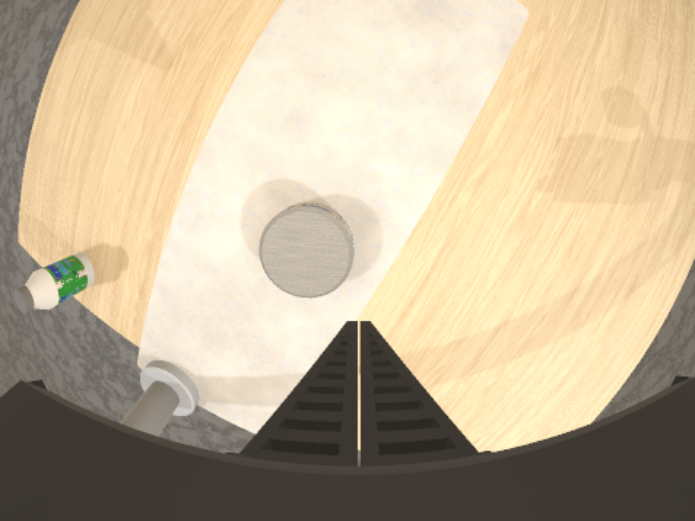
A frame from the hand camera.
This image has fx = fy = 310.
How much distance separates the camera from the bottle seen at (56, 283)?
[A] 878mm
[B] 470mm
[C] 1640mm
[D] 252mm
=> D
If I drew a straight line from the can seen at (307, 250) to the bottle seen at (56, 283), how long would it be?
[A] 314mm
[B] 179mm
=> A
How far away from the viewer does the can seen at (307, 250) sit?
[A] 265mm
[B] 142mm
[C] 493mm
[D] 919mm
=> A
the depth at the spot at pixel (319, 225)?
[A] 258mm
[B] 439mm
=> A
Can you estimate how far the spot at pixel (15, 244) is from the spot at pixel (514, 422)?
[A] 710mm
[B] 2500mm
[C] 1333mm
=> B
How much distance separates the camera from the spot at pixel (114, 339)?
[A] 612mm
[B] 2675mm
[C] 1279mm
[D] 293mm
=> C
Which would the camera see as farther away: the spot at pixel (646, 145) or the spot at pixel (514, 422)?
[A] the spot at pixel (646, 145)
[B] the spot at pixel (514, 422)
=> B
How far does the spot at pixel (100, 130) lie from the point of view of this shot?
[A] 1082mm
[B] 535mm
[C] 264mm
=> C
